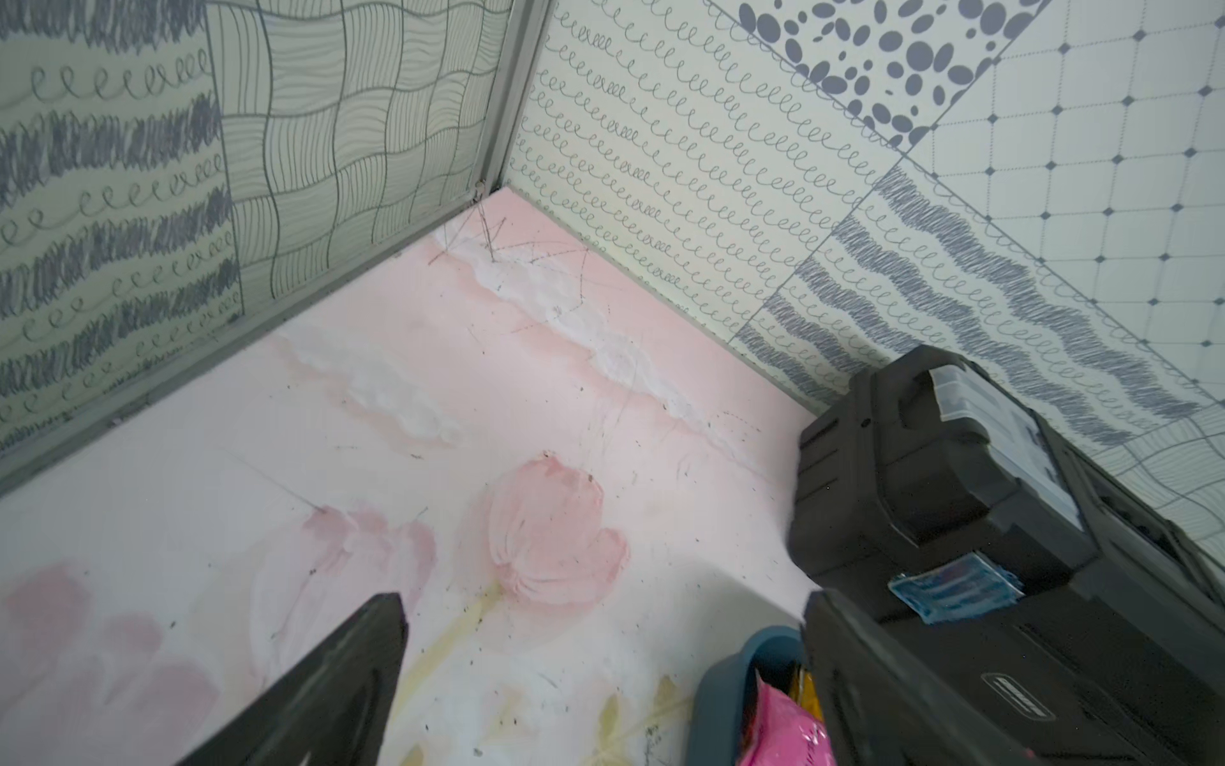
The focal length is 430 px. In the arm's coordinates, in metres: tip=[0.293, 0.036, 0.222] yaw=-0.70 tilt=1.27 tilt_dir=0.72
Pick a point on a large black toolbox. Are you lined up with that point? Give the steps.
Large black toolbox: at (1112, 634)
Where the gripper would land, going straight down: (437, 732)
Gap right in the picture ≈ 0.420 m
Gap up in the picture ≈ 0.053 m
Picture right, in the arm's axes = (cos(yaw), sin(yaw)) = (cos(-0.70), sin(-0.70)) = (0.765, -0.644)
Picture up, in the arm's axes = (-sin(yaw), cos(yaw)) = (0.644, 0.765)
Move = gap right × picture right + gap up × picture up = 0.420 × (0.765, -0.644) + 0.053 × (0.644, 0.765) = (0.355, -0.230) m
Target = tip + move = (0.293, 0.036) + (0.355, -0.230) = (0.648, -0.194) m
Length of the move = √(0.355² + (-0.230)²) = 0.423 m
Lined up (within 0.02 m)? 0.423 ≥ 0.02, so no
